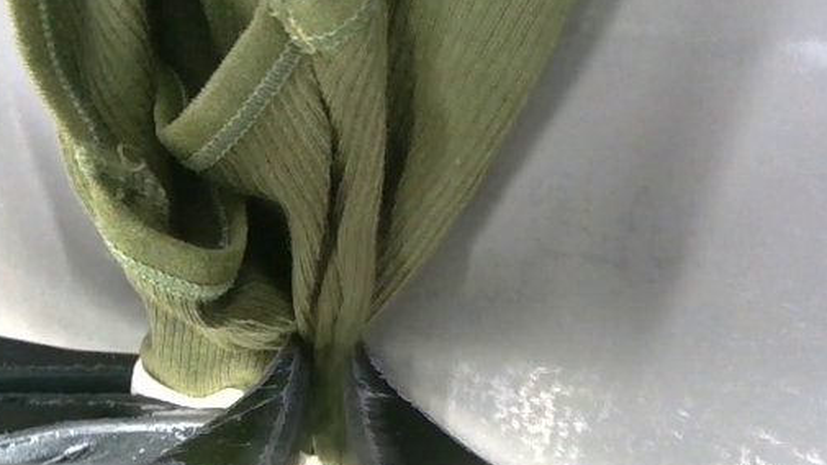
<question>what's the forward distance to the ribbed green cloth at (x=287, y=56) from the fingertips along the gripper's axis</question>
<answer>About 8 mm along the axis.</answer>
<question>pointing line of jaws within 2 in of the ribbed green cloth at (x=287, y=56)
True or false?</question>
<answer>False.</answer>
